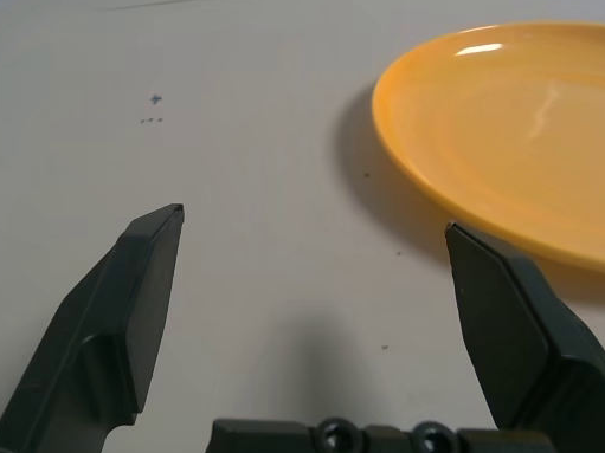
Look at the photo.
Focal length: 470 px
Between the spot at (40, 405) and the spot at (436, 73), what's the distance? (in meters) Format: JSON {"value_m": 0.252}
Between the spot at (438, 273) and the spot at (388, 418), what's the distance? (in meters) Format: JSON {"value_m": 0.058}
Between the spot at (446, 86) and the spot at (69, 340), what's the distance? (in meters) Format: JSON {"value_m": 0.239}
